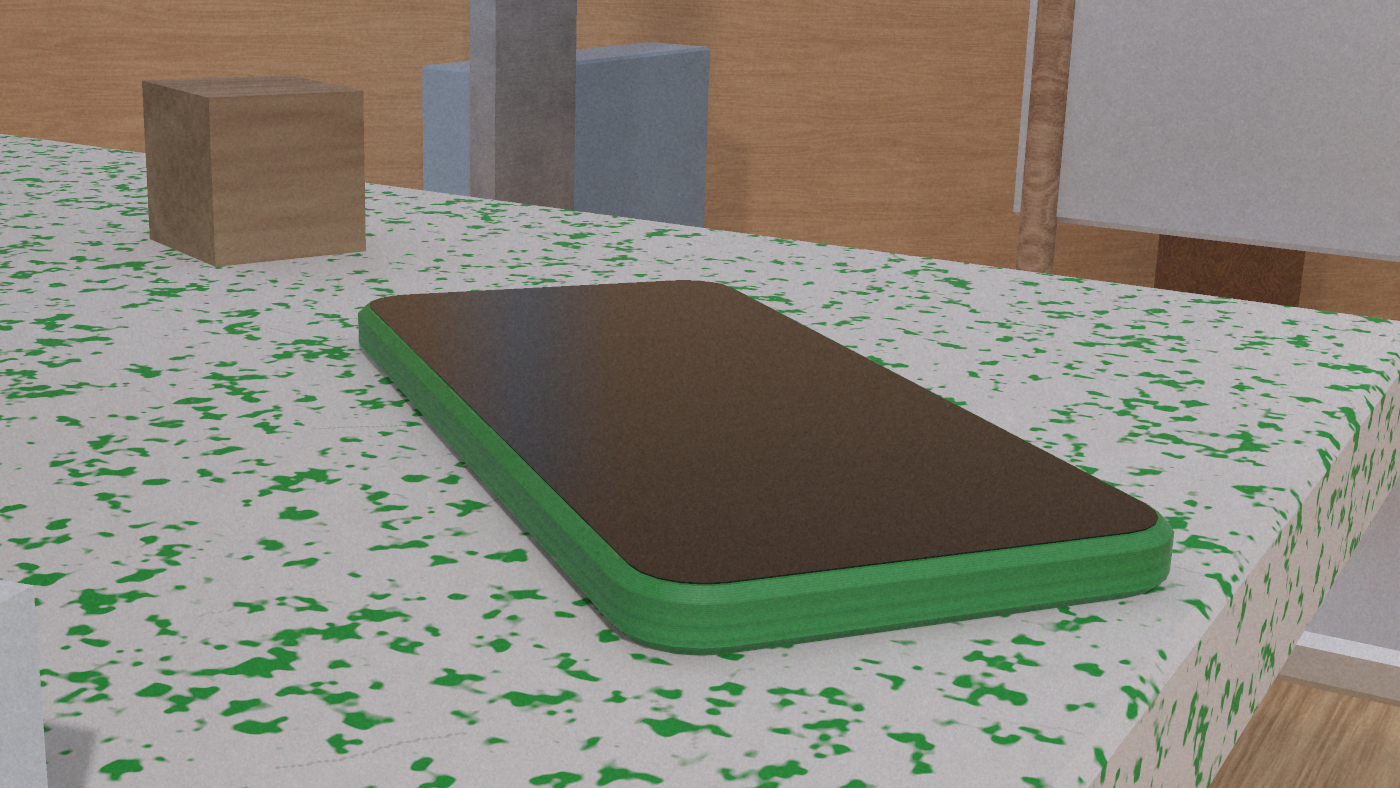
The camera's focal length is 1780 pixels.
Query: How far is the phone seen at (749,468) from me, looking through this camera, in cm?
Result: 22.9 centimetres.
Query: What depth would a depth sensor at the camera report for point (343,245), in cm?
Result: 39.4 centimetres.
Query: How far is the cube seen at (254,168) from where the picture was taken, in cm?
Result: 37.7 centimetres.
